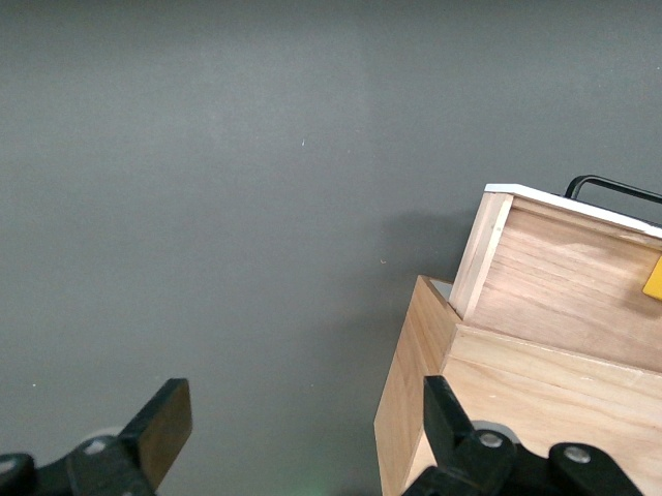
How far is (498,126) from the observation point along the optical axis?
1.813 ft

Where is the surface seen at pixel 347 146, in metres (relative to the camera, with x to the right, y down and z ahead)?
(0.018, -0.149, 0.563)

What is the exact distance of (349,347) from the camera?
626 millimetres

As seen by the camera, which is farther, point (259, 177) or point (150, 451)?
point (259, 177)

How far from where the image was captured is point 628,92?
0.539 metres

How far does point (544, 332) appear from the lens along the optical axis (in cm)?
46.1

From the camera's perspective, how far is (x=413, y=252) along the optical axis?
59.3cm

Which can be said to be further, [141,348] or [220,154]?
[141,348]

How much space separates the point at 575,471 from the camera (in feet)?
0.299

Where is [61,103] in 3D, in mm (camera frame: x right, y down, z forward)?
(-385, -210, 561)

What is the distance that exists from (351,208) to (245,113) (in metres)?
0.199

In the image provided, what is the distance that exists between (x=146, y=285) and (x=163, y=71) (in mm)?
312

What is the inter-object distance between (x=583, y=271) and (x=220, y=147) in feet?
1.599

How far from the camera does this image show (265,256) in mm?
599

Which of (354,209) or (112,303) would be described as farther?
(112,303)

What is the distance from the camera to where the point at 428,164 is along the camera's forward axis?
1.856 feet

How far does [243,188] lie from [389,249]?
0.755ft

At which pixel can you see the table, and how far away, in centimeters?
(305, 413), 65.3 centimeters
